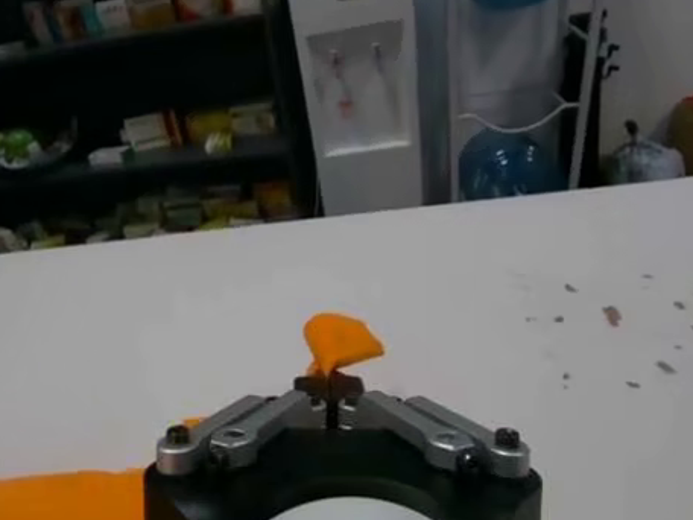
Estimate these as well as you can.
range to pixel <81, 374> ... 318 mm
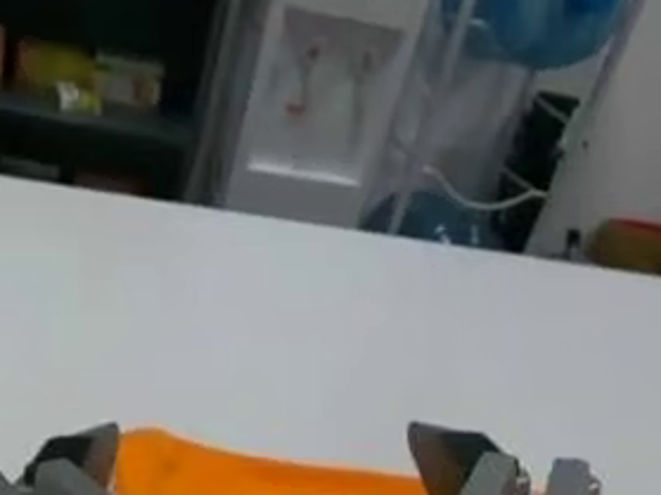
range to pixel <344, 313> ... 457 mm
